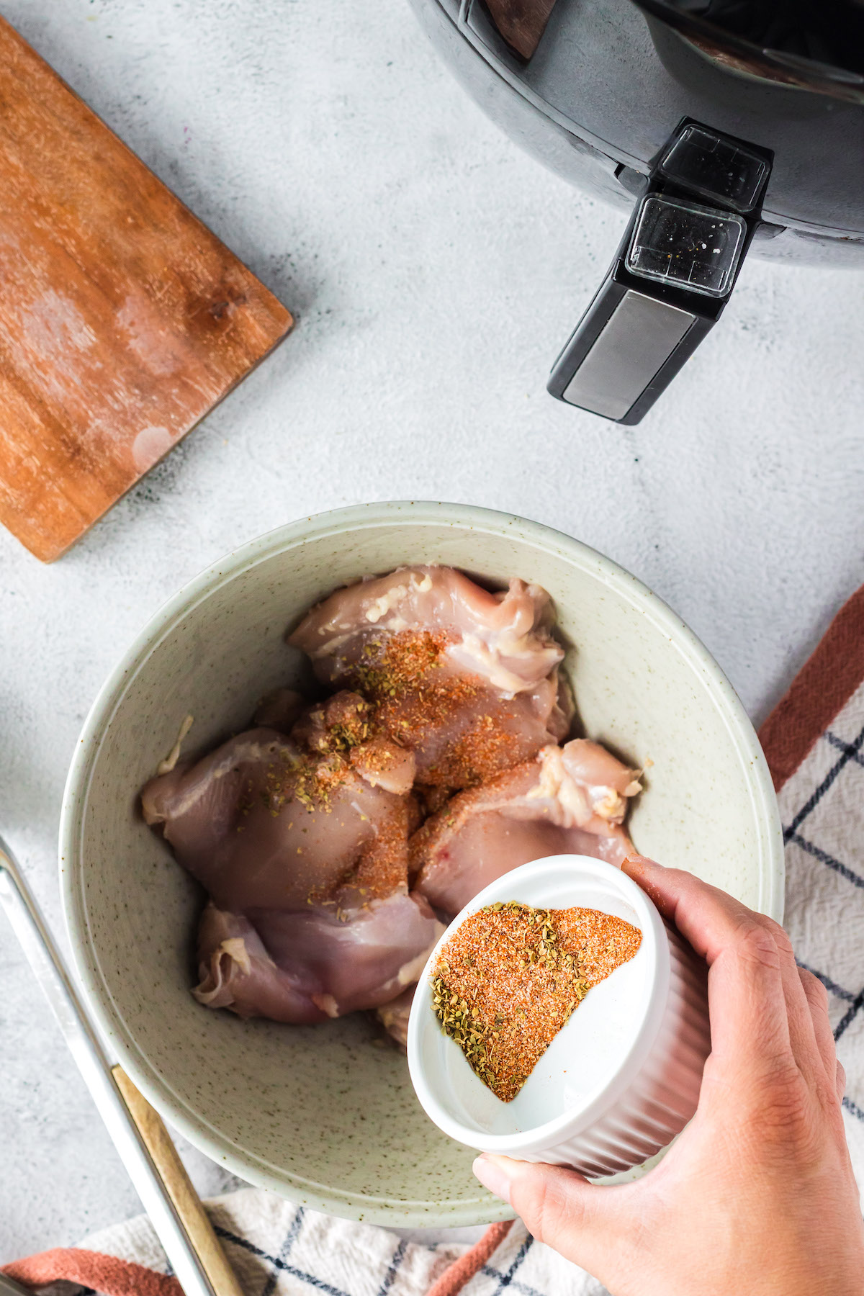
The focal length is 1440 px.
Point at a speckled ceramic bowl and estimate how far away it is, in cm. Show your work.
Pixel: (217, 675)
Opposite edges: (139, 1085), (621, 572)
Apparent size = √((621 - 139)² + (1085 - 572)²) = 704 px
Physical size ≈ 22.7 cm
Distance from the camera = focal length × physical size / apparent size = 1440 × 22.7 / 704 = 46.4 cm
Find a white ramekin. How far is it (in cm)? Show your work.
Pixel: (592, 1050)
Opposite edges: (515, 1156), (657, 913)
Apparent size = √((657 - 515)² + (1156 - 913)²) = 281 px
Physical size ≈ 7.9 cm
Distance from the camera = focal length × physical size / apparent size = 1440 × 7.9 / 281 = 40.5 cm
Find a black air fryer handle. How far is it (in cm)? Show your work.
Pixel: (664, 275)
Opposite edges: (592, 412), (737, 140)
Apparent size = √((737 - 592)² + (412 - 140)²) = 308 px
Physical size ≈ 9.0 cm
Distance from the camera = focal length × physical size / apparent size = 1440 × 9.0 / 308 = 42.1 cm
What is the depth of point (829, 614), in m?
0.578
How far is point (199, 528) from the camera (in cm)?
56.9
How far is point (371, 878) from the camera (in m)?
0.508
